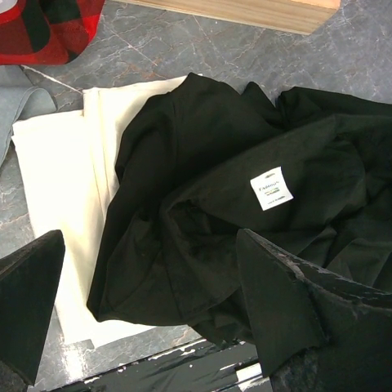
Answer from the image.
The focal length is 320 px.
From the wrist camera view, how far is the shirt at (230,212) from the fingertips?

15.5 centimetres.

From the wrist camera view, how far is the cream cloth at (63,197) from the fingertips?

18.8 centimetres.

